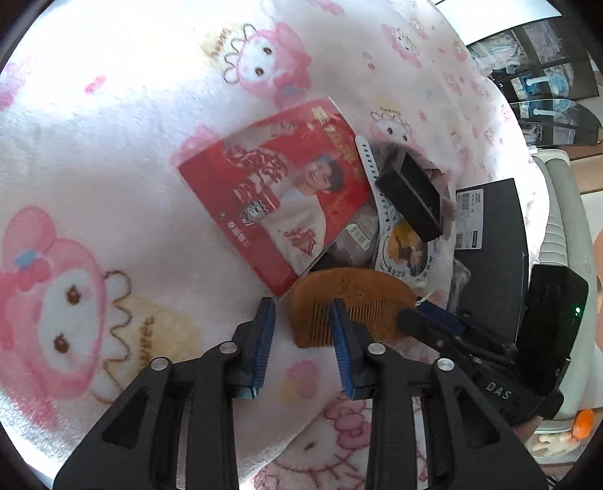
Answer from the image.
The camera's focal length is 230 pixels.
Where along the depth axis is pixel [391, 262], counting from the camera? Reply in plain English.

Estimated at 16.6cm.

For this image, determine the depth of pixel [389, 237]. Reply in plain English.

It's roughly 16.3cm from the lens.

How far back from the lens is pixel [463, 154]? Reply in plain English.

About 30.3cm from the camera.

How far off is pixel [463, 154] from pixel [336, 213]? Reply in plain English.

Close to 33.3cm.

